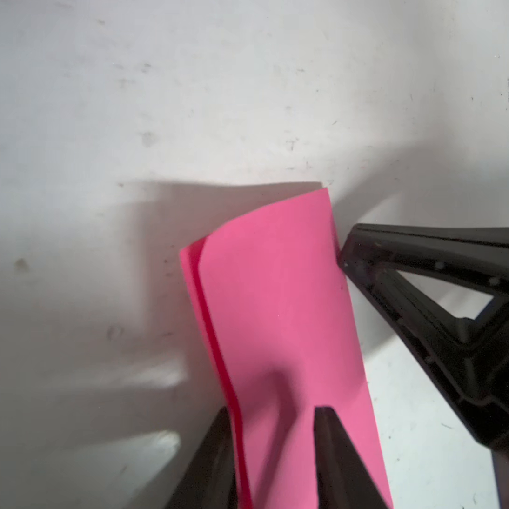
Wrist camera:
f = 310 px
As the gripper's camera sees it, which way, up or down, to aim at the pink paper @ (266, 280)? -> Up
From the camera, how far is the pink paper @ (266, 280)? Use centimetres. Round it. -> 10 centimetres
